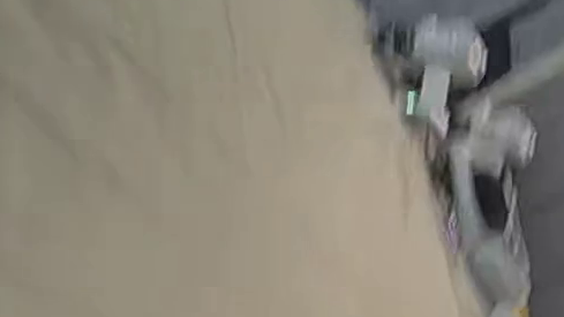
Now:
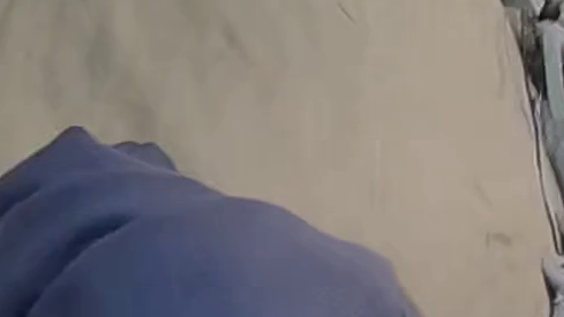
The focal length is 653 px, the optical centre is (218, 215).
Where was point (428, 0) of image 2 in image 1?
[319, 132]
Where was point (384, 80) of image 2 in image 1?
[268, 206]
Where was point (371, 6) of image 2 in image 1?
[255, 143]
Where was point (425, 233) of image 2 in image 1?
out of view
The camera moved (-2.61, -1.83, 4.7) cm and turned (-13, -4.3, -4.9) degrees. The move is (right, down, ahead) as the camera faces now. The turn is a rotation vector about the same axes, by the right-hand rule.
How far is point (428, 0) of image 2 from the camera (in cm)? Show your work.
Match in image 1: (319, 132)
Lens distortion: too large to triangulate
Depth by eye ≈ 50.0 cm
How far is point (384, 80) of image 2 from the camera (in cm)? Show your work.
Match in image 1: (268, 206)
Lens distortion: too large to triangulate
Depth by eye ≈ 35.5 cm
